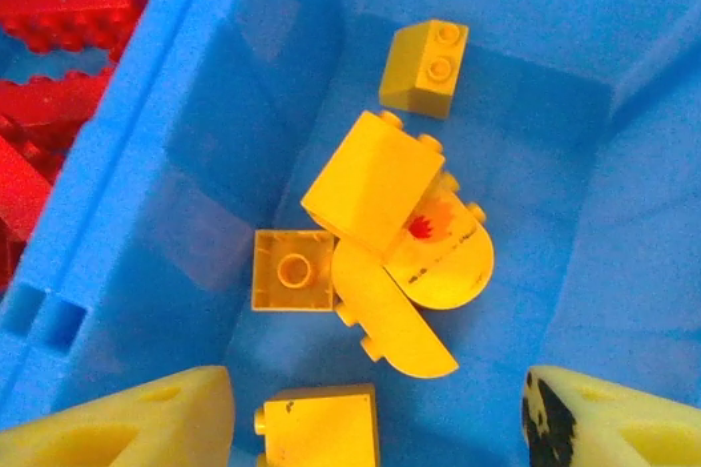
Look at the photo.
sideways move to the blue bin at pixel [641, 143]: 9.8 centimeters to the right.
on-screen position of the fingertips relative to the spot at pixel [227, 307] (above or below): Below.
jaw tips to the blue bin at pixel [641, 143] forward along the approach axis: 11.2 centimeters.
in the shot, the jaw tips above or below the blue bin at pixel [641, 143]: Below.
